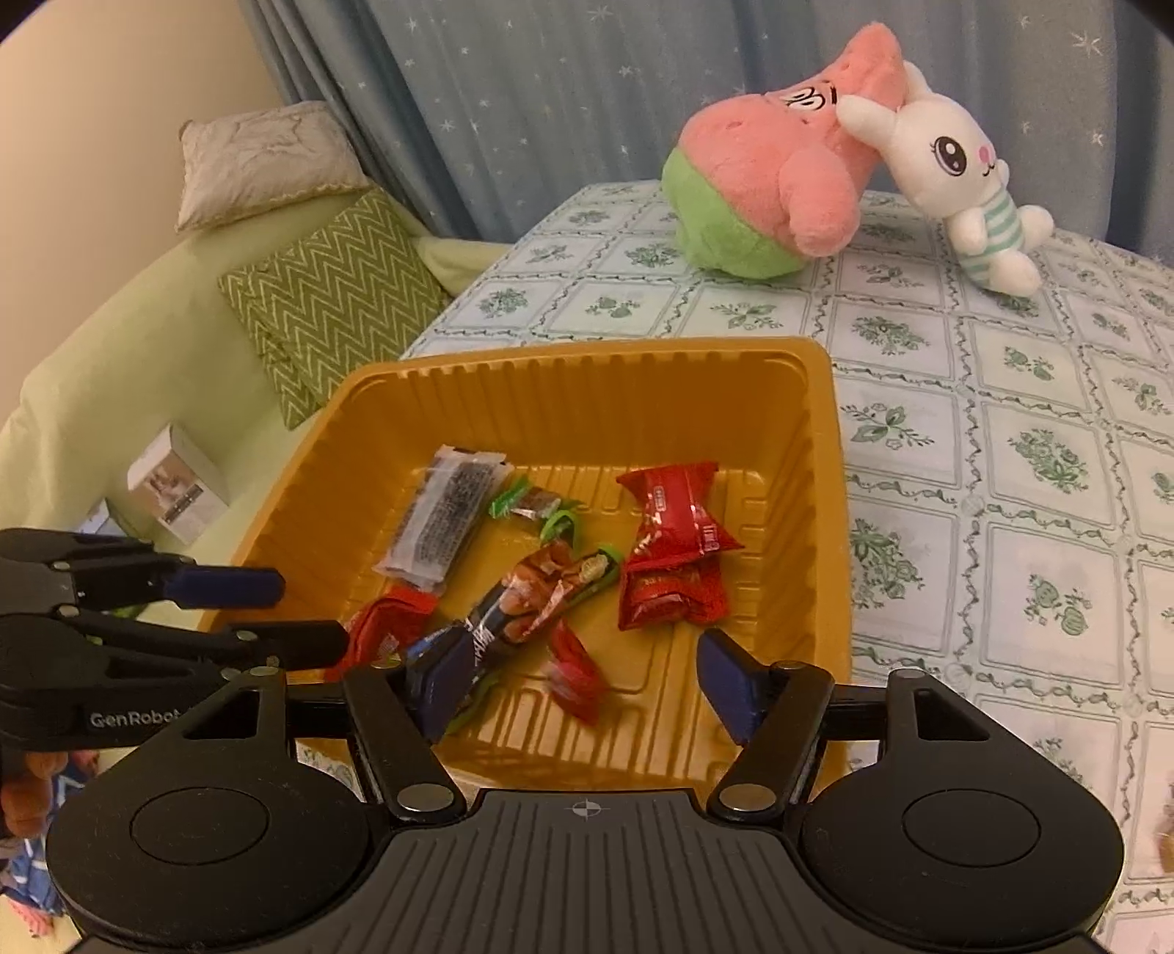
Prompt: If x increases rightward in the image, is the image x of the small red candy at (577, 672) minus the image x of the white rabbit plush at (954, 169) negative or positive?
Response: Negative.

Prompt: Split the photo with one vertical cut so the white rabbit plush at (954, 169) and the small red candy at (577, 672) land in different parts: is the small red candy at (577, 672) in the left or right part?
Response: Left.

Prompt: With y growing downward, would a filter keeping objects whose y is smaller than the y of the white rabbit plush at (954, 169) keep the small red candy at (577, 672)?
Response: No.

